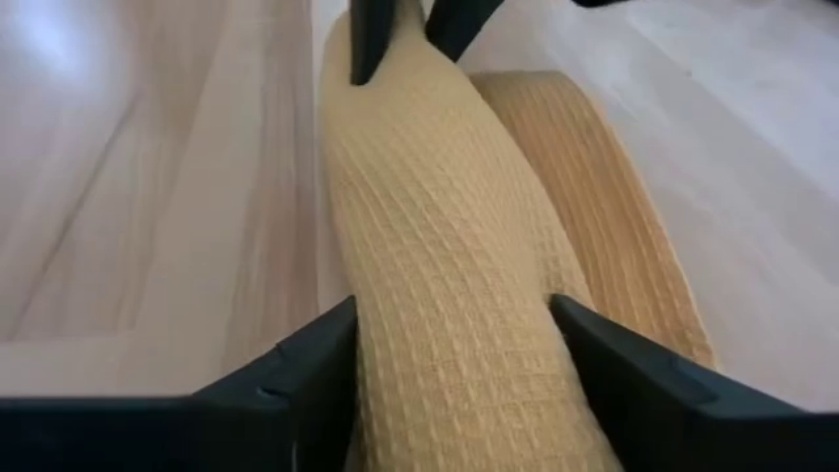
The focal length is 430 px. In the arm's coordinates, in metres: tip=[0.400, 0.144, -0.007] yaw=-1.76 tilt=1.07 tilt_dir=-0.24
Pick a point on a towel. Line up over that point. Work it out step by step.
Towel: pixel (446, 236)
Spot straight below the gripper: (462, 311)
Offset right in the image ≈ -0.007 m
Offset up in the image ≈ 0.005 m
Image right, in the arm's axes = (cos(yaw), sin(yaw)) = (cos(-1.76), sin(-1.76)) = (-0.188, -0.982)
Image up, in the arm's axes = (-sin(yaw), cos(yaw)) = (0.982, -0.188)
Move = offset right · image right + offset up · image up = -0.007 · (-0.188, -0.982) + 0.005 · (0.982, -0.188) = (0.006, 0.006) m
Goal = tip + move = (0.400, 0.144) + (0.006, 0.006) = (0.406, 0.150) m
Length of the move = √(0.006² + 0.006²) = 0.008 m
Lined up to begin with (within 0.02 m)? 0.008 < 0.02, so yes
